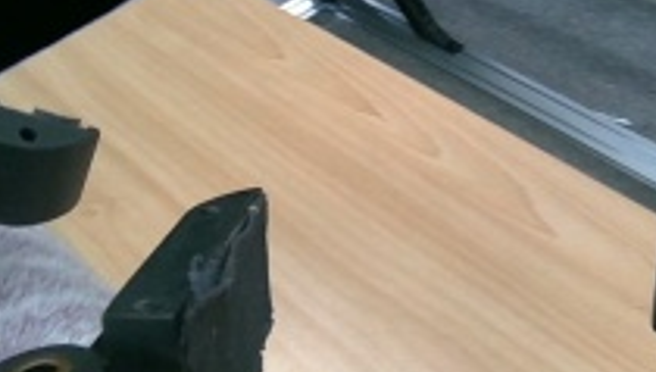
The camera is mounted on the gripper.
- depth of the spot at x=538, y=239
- 35.2 cm.
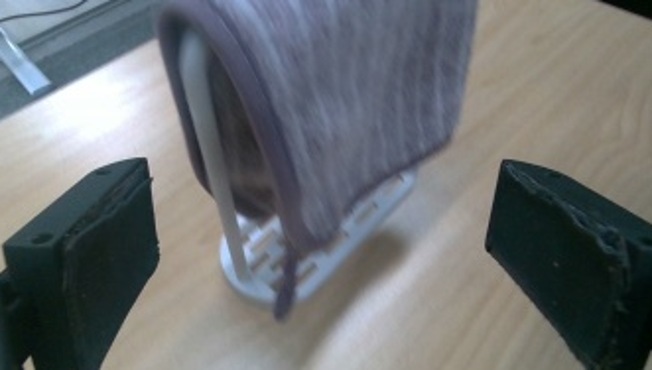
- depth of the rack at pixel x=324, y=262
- 27.4 cm.
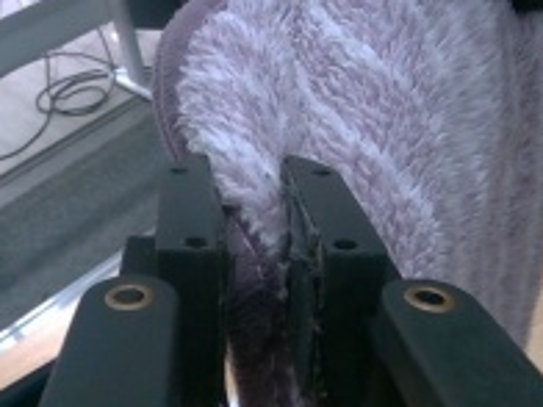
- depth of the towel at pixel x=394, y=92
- 14.4 cm.
